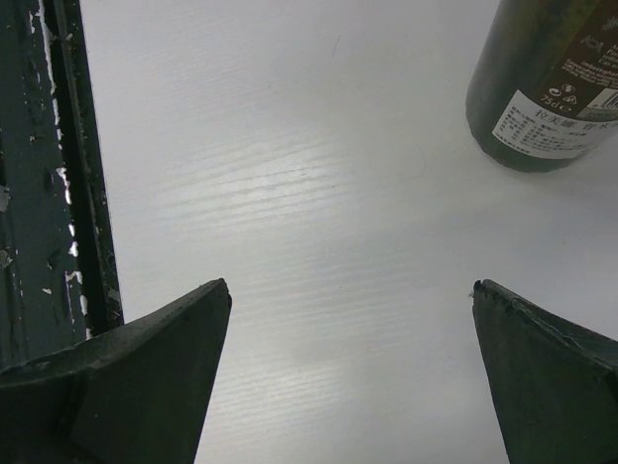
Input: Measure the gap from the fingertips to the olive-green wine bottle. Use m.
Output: 0.102
